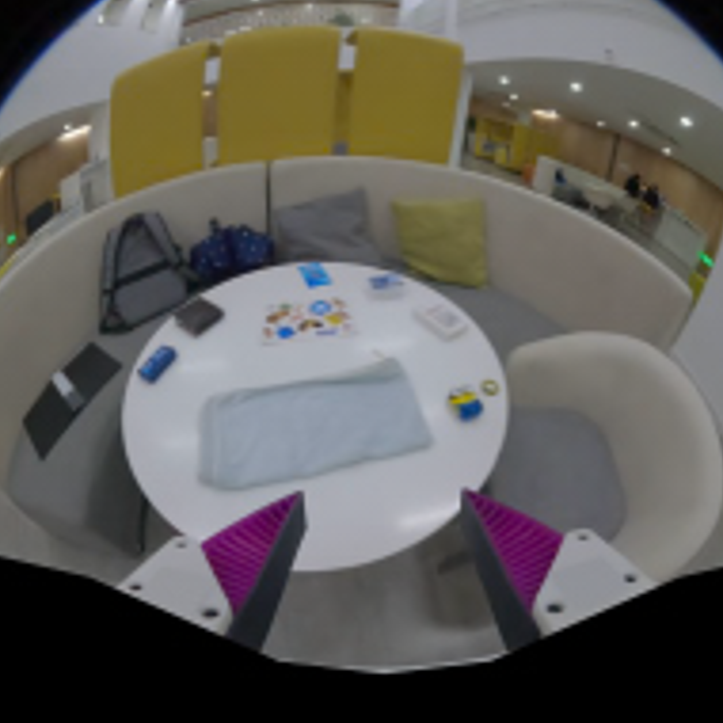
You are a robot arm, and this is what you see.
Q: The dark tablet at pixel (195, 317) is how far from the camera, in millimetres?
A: Looks like 734 millimetres.
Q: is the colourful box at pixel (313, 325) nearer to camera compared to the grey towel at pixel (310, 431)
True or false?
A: false
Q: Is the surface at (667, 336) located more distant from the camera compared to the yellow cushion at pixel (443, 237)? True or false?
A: false
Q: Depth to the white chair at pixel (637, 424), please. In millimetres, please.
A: Roughly 665 millimetres from the viewpoint.
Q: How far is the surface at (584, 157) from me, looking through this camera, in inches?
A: Maybe 197.0 inches.
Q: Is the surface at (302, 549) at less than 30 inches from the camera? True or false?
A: true
